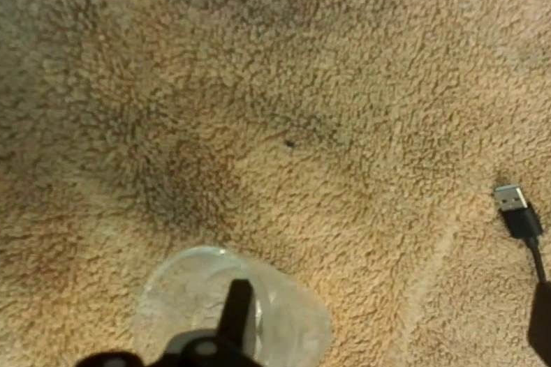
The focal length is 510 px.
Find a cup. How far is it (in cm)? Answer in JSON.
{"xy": [299, 329], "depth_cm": 21.5}
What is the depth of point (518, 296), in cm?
26.5
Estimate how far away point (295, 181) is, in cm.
20.1
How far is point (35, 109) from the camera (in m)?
0.16
